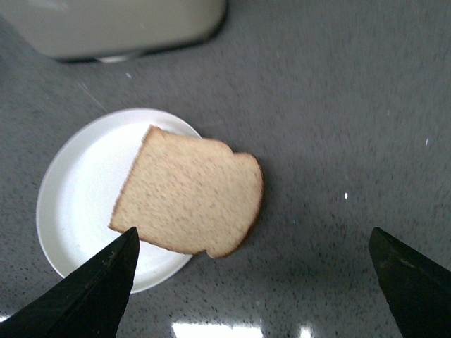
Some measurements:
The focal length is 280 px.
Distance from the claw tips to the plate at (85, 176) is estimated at 262 mm.
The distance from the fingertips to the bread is 154 mm.
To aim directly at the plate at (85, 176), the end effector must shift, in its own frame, down.
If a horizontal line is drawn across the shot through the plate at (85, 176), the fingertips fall below it.
